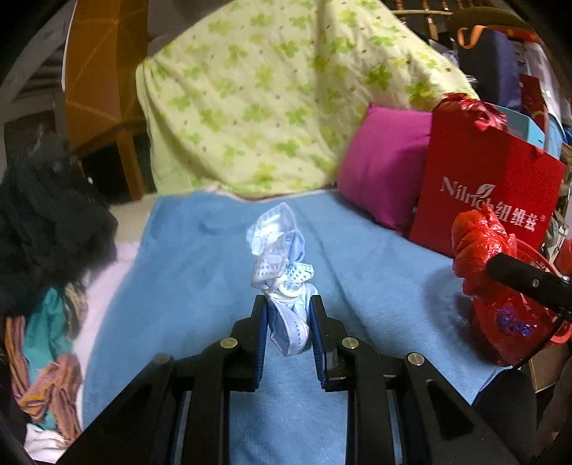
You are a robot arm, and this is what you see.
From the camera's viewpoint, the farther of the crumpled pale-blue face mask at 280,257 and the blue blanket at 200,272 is the blue blanket.
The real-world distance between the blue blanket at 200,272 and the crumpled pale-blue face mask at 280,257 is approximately 0.425 m.
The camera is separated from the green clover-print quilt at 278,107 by 0.867 m.
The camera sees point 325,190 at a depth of 0.864 m.
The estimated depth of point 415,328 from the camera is 0.286 m.
